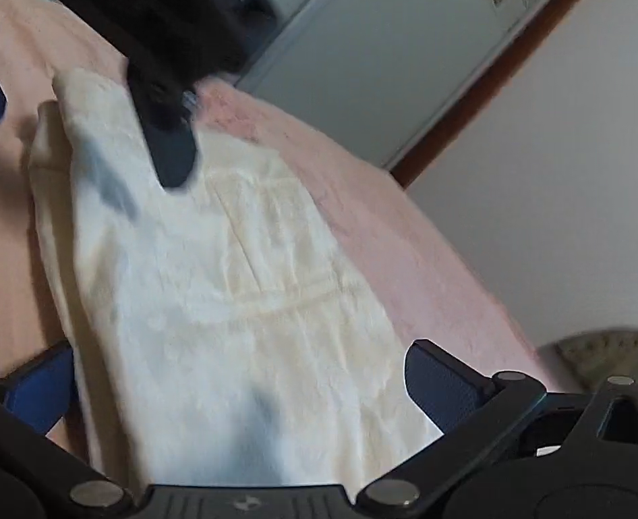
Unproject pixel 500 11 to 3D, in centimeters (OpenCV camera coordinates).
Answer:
(61.7, -79.4, 144.4)

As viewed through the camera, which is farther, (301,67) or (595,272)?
(595,272)

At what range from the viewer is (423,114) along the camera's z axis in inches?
67.12

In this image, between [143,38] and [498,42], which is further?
[498,42]

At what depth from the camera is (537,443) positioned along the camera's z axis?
8.7 centimetres

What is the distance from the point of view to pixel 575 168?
1.558 meters

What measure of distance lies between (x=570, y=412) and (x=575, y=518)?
3.6cm

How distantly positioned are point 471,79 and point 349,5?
78.7 cm

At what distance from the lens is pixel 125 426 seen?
0.446ft

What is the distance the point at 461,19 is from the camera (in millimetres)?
1372

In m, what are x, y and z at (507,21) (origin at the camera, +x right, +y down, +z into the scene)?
(0.667, -0.797, 1.517)

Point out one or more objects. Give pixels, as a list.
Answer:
- pants (239, 316)

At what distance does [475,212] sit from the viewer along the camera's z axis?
5.682 ft

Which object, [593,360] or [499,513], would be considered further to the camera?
[593,360]

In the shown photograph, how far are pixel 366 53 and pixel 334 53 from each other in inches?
4.66

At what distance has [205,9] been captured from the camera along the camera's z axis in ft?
0.372

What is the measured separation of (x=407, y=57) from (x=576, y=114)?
0.679m

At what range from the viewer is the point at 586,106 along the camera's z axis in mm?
1540
